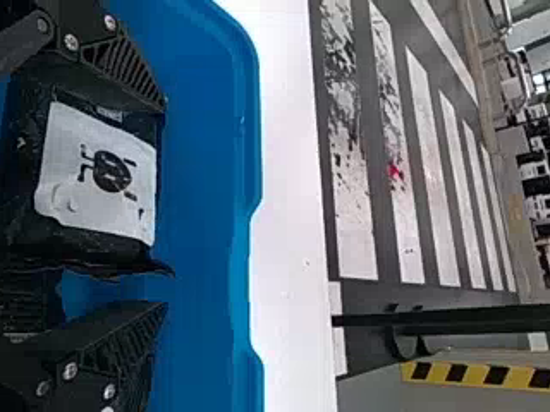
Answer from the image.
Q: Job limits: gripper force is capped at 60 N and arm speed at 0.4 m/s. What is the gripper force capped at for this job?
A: The gripper force is capped at 60 N.
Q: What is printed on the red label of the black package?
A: The label on the black package is white, not red, and it has dark printed markings.
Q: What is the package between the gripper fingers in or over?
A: A blue plastic bin
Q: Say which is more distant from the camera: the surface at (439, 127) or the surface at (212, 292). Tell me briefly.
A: The surface at (439, 127) is the more distant one.
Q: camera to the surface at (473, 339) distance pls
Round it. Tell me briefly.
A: The depth is 313cm.
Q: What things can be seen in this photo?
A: A black package with a white label, black gripper fingers, a blue bin, a dark-and-white striped surface and a yellow-and-black striped strip are in view.
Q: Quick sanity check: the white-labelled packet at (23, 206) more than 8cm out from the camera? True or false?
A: true
